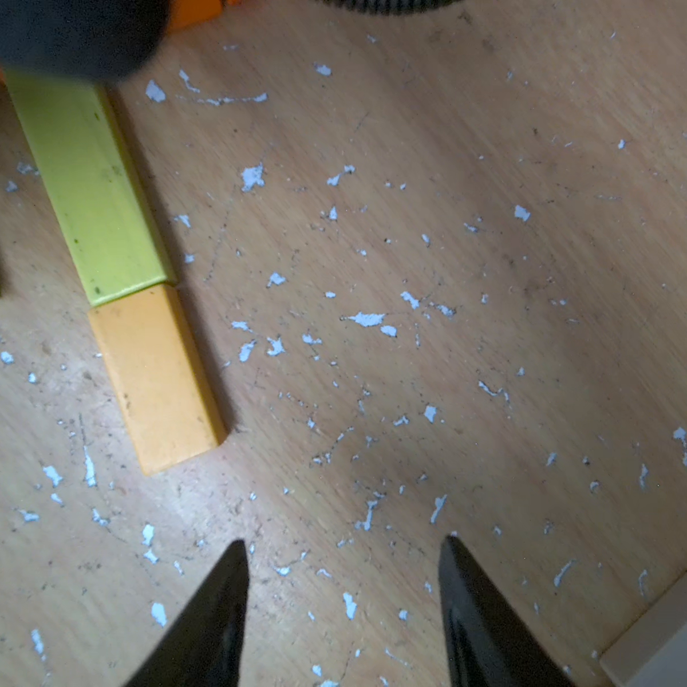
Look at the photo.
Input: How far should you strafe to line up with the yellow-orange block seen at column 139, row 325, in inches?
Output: 2.8 left
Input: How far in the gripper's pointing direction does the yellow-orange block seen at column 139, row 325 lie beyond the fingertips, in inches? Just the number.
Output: 2.5
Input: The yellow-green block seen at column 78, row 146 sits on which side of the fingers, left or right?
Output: left
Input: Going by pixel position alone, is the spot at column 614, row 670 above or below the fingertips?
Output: below
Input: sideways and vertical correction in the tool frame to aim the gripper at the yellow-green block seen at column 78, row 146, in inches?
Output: 3.7 left, then 3.3 up
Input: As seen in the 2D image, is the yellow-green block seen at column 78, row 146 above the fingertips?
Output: yes
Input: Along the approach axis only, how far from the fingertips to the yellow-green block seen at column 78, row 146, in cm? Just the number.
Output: 9.1
